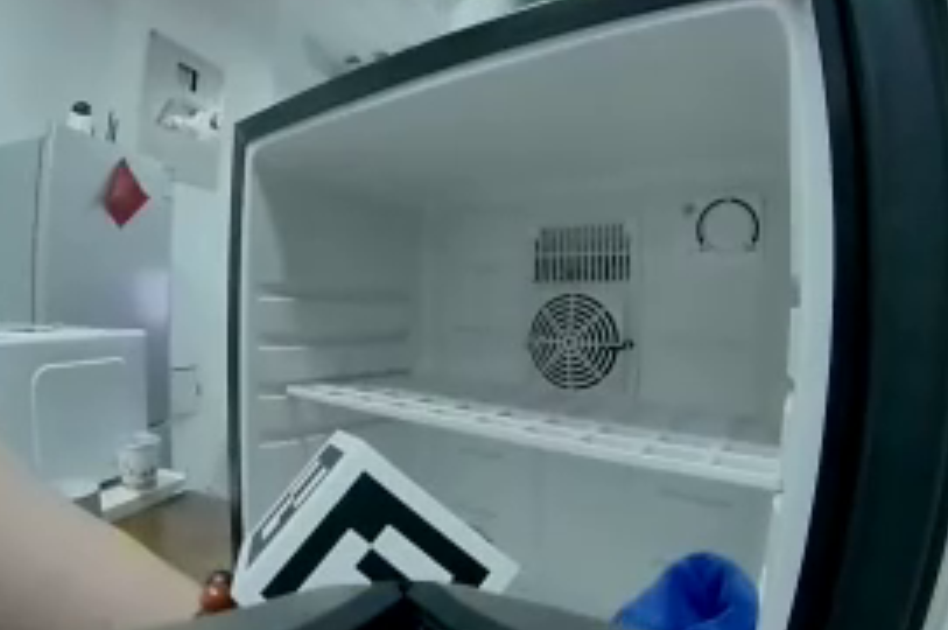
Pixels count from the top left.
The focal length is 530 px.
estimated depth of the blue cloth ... 7.7 in
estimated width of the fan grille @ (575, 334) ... 3.1 in
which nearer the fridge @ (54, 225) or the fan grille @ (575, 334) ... the fan grille
